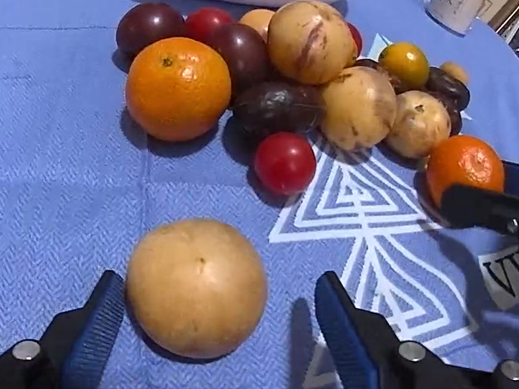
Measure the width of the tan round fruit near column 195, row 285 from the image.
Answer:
4.4 cm, roughly.
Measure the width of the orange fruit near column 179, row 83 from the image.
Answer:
4.5 cm, roughly.
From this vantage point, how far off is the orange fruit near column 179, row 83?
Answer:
The depth is 14.5 cm.
